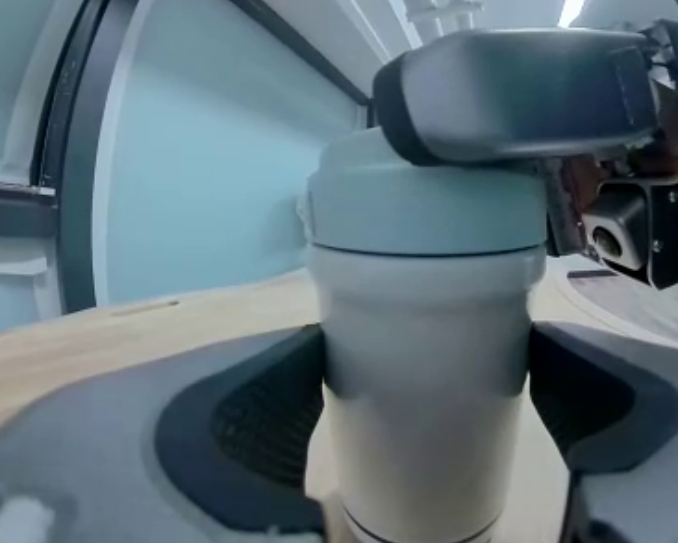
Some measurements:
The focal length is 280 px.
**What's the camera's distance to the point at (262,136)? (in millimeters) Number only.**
1163

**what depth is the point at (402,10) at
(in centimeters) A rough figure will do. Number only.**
109

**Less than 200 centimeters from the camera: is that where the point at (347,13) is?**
Yes

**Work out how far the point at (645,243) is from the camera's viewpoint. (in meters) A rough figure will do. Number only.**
0.08

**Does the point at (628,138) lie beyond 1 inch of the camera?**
Yes

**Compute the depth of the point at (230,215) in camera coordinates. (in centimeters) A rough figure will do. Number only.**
110

